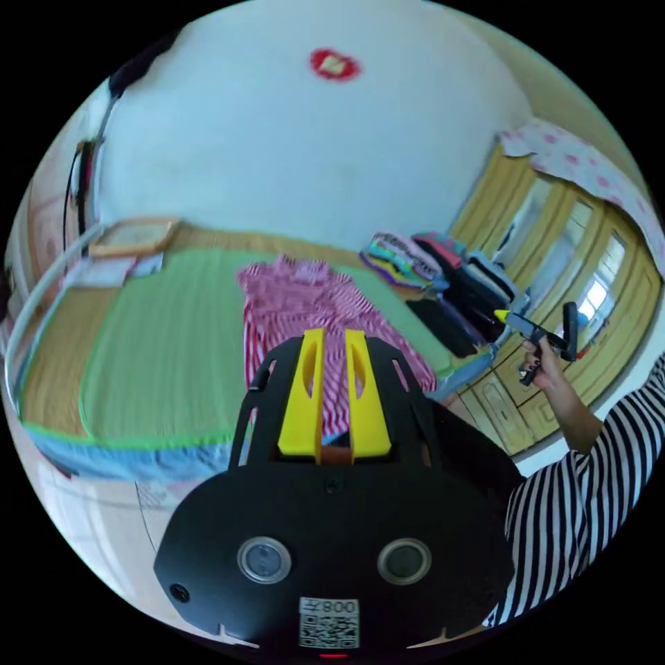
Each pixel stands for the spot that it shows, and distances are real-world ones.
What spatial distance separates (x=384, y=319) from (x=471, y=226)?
1.62 meters

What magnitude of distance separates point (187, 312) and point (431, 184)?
1899 mm

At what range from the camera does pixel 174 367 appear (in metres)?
0.37

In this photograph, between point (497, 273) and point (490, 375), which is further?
point (490, 375)

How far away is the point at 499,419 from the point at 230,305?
6.990 ft

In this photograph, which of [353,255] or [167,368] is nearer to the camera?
[167,368]

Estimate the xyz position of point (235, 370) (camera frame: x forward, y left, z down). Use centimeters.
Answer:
(44.0, 24.9, 7.5)

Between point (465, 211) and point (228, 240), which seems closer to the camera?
point (228, 240)

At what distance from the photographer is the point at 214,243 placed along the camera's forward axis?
81.3 centimetres

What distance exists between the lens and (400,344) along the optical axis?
0.75 meters

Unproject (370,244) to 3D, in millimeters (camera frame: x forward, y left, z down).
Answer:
(1347, -257, -712)

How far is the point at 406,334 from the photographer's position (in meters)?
0.86

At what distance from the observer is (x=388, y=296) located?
1.10 meters

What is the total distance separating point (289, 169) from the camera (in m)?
0.84

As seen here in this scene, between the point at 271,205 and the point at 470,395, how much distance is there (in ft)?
7.18

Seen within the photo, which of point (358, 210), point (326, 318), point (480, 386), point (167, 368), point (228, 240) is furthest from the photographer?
point (480, 386)

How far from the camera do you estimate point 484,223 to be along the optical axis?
1316 mm

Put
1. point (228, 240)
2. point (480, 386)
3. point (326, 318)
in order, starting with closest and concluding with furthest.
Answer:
1. point (326, 318)
2. point (228, 240)
3. point (480, 386)

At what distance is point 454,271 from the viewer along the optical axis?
4.266ft

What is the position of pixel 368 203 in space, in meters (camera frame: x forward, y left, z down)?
(1.200, -0.239, -0.990)

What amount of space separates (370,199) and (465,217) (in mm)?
1130

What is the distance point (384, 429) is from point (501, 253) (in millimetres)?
2058

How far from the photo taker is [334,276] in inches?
39.55
